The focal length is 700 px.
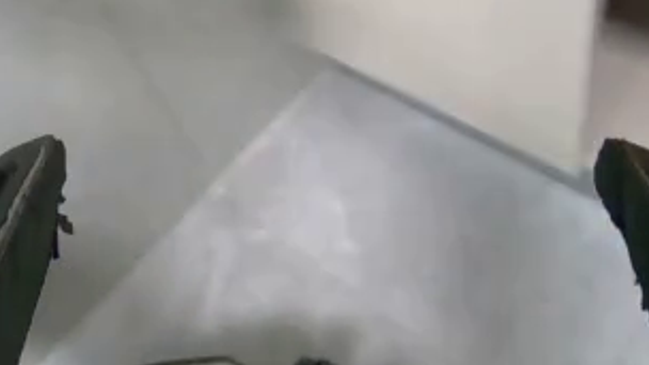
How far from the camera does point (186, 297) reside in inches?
37.20

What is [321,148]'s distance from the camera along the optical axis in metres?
1.00

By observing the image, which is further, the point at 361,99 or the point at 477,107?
the point at 361,99

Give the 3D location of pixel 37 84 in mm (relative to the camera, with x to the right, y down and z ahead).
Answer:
(-295, -101, 703)

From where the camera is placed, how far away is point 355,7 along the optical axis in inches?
28.79

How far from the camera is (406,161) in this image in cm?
95.3

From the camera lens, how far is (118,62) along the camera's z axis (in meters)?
0.76

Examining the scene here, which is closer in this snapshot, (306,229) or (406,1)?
(406,1)

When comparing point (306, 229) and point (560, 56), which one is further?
point (306, 229)

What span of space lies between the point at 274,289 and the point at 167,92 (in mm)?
285

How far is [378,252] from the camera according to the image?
0.89 metres

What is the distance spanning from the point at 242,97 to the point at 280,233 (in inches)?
7.43

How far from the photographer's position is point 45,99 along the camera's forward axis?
0.72 metres

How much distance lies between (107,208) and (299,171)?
26.9 centimetres

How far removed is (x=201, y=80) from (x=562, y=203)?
18.01 inches

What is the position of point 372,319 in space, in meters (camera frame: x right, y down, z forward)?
(0.057, 0.163, 0.848)

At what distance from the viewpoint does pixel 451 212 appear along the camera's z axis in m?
0.89

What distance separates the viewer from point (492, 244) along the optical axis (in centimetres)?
85.3

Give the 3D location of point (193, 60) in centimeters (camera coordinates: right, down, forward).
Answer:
(-15.6, -14.5, 82.4)

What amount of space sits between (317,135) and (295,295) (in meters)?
0.24

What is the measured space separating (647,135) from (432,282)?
28.6cm
